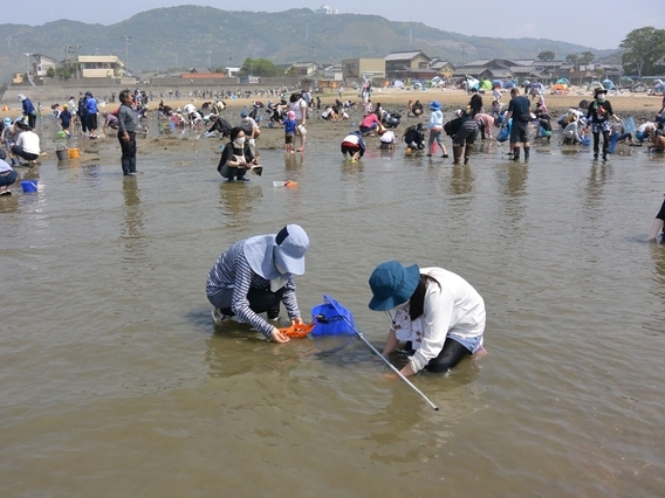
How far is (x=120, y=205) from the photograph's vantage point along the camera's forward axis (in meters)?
11.1

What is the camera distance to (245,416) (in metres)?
4.26

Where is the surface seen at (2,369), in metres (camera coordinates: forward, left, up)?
(4.87, 2.55, -0.94)

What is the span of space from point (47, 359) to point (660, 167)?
46.1 feet

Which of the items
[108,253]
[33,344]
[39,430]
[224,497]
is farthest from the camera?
[108,253]

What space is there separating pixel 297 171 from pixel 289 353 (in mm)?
10263

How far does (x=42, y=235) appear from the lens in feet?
29.4

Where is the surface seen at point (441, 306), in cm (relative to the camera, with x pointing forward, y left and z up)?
(447, -76, -40)

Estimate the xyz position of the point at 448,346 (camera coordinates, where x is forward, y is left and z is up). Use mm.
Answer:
(4801, -871, -732)

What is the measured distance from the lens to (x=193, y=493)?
3458 millimetres

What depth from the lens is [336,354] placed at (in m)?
5.21

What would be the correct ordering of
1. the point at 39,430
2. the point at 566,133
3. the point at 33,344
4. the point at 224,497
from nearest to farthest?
the point at 224,497 < the point at 39,430 < the point at 33,344 < the point at 566,133

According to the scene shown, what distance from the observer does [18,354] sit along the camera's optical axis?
513cm

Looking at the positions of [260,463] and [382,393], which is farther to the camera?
[382,393]

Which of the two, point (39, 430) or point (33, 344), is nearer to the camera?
point (39, 430)

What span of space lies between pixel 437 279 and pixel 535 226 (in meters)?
5.30

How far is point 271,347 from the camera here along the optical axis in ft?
17.5

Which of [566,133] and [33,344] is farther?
[566,133]

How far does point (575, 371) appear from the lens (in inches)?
192

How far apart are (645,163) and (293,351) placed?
1325 centimetres

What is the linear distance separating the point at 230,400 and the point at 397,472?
1373 millimetres

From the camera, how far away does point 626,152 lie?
1765 centimetres

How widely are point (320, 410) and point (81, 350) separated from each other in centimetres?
221
